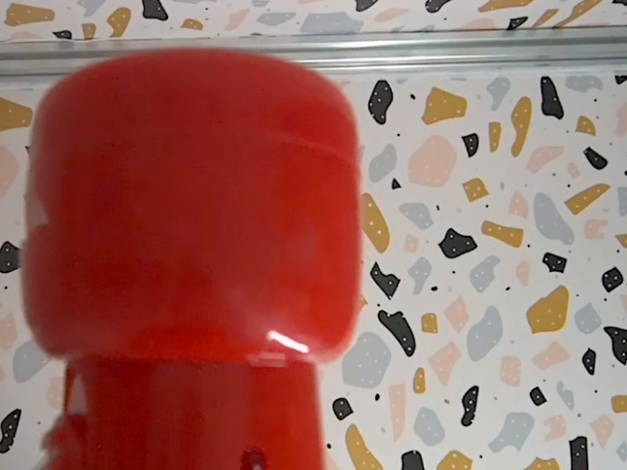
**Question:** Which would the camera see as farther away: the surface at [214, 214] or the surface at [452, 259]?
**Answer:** surface at [452, 259]

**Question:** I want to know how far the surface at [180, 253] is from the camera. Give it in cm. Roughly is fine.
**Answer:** 7

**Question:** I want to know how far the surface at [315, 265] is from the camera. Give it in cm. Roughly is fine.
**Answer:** 8

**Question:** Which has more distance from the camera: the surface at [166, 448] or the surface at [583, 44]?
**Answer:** surface at [583, 44]

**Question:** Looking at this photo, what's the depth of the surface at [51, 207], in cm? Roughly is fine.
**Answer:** 7

